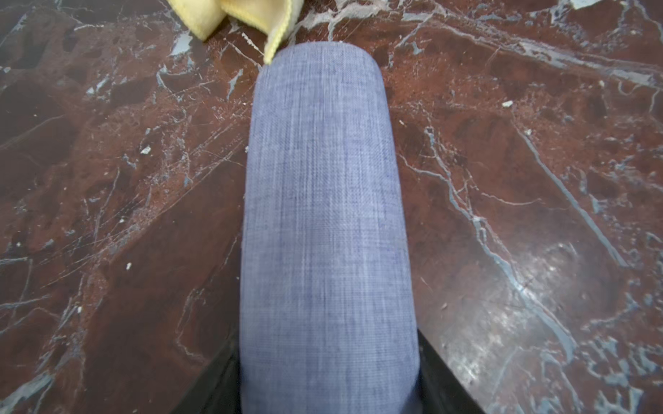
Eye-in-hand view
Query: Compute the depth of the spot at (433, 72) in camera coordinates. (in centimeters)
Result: 13.6 centimeters
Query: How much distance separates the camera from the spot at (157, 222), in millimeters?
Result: 133 millimeters
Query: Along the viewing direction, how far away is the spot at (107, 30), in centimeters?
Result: 18.3 centimeters
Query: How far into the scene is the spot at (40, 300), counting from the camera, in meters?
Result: 0.129 meters
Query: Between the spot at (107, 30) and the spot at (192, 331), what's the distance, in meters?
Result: 0.223 meters
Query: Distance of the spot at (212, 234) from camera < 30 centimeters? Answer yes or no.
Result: yes
